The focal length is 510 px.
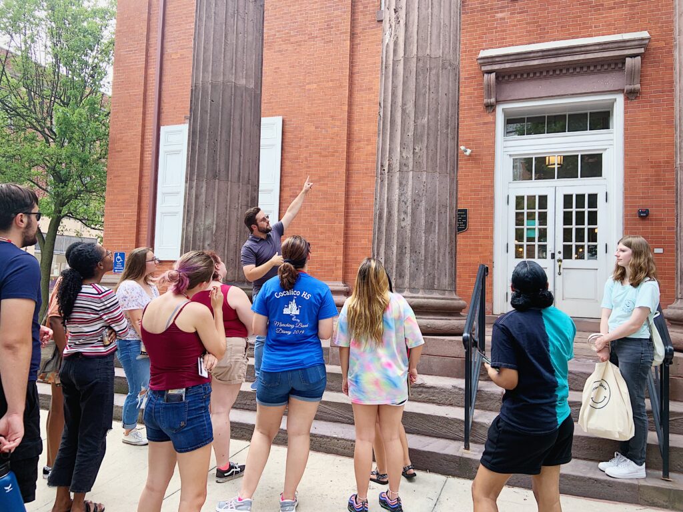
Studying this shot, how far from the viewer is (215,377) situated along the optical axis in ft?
12.7

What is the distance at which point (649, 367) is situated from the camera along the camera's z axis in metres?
3.78

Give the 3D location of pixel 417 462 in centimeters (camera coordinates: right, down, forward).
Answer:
(62, 168, 416)

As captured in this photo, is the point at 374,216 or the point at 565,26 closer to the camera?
the point at 374,216

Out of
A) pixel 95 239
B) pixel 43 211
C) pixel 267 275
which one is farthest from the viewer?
pixel 95 239

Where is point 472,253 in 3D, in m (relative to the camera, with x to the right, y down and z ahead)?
(2.34, -0.04, 9.12)

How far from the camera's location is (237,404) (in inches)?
208

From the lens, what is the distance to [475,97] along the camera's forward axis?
366 inches

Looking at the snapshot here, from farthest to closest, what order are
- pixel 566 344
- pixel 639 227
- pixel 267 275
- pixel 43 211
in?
pixel 43 211, pixel 639 227, pixel 267 275, pixel 566 344

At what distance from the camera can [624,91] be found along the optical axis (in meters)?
8.39

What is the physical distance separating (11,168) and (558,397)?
51.9ft

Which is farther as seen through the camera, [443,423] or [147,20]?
[147,20]

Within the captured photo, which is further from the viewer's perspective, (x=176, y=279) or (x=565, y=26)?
(x=565, y=26)

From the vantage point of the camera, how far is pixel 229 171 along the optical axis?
21.9 feet

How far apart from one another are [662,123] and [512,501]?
23.6ft

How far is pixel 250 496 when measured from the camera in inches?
128

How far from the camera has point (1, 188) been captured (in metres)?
2.27

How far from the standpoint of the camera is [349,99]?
1021 centimetres

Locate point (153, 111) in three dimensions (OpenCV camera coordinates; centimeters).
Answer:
(-441, -341, 1202)

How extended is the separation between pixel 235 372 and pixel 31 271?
198cm

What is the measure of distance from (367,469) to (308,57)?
9.14 metres

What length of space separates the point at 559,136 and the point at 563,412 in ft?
24.9

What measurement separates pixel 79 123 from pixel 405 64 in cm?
1214
